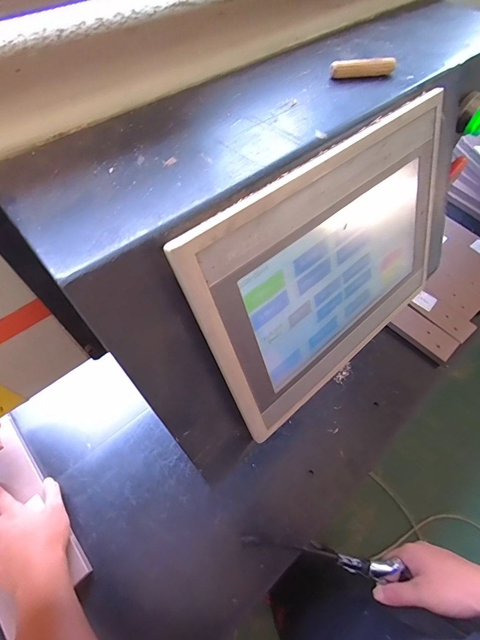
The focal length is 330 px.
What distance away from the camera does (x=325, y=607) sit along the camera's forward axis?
506 millimetres

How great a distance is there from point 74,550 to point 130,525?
75mm

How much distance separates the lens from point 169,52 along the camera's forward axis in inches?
7.85

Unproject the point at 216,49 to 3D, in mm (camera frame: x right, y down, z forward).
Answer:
(-14, -169, 204)

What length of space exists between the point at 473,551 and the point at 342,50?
4.975 feet

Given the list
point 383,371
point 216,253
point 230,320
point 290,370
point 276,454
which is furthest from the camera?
point 383,371

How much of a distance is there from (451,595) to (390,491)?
1.029 m

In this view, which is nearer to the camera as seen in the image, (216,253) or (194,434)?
(216,253)

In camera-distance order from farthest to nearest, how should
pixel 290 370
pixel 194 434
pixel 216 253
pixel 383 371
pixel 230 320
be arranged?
1. pixel 383 371
2. pixel 290 370
3. pixel 194 434
4. pixel 230 320
5. pixel 216 253

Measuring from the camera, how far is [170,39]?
205 millimetres

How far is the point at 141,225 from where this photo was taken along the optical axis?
0.430ft

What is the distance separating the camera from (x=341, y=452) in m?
0.547

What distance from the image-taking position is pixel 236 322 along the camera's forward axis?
0.543 ft

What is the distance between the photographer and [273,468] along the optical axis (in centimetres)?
53.4

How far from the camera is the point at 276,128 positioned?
6.56 inches

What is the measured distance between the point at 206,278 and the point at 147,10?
211 mm

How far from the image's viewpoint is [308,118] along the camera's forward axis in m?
0.173

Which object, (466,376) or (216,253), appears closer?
(216,253)

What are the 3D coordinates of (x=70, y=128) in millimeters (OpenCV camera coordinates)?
(-84, -96, 163)

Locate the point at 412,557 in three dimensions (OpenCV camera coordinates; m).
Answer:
(0.218, 0.301, 0.413)

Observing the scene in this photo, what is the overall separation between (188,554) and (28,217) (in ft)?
1.696

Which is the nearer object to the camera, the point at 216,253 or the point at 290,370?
the point at 216,253

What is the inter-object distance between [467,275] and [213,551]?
0.749 meters
